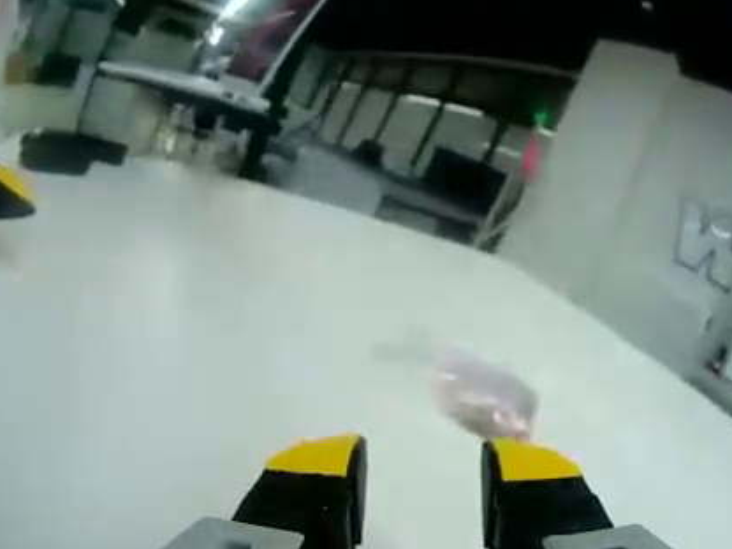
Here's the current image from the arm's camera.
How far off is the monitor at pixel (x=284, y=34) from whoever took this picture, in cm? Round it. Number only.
48
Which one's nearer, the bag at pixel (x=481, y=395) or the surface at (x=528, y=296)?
bag at pixel (x=481, y=395)
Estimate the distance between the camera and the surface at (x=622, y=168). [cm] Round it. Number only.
197
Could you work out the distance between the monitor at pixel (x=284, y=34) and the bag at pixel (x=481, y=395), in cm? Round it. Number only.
55
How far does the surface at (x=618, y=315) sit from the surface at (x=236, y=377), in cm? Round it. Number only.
259
